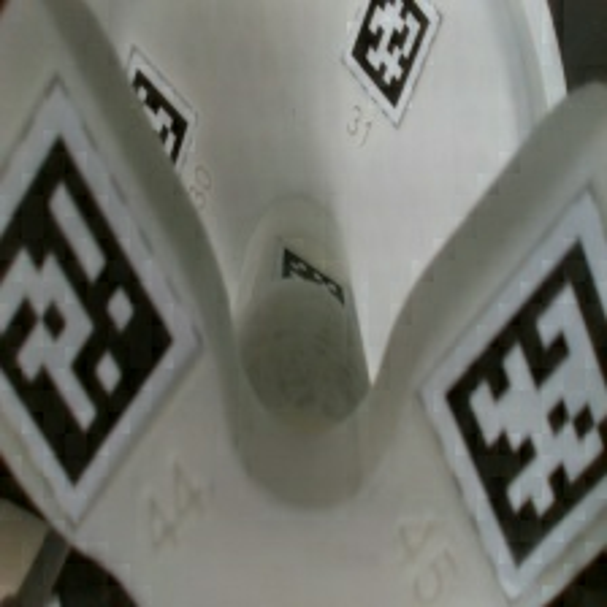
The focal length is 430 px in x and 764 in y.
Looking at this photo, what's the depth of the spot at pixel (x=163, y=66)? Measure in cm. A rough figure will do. Its depth is about 15 centimeters.
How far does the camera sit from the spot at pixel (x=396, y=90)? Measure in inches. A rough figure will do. The depth is 6 inches.
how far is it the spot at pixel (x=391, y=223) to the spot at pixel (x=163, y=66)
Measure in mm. About 90 millimeters, straight-line.
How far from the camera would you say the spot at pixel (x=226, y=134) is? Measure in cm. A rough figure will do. Somewhere near 16 centimeters.
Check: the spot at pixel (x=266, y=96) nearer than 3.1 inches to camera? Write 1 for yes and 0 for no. 0
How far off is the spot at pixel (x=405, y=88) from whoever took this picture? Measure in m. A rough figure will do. The spot at pixel (x=405, y=88) sits about 0.16 meters away.
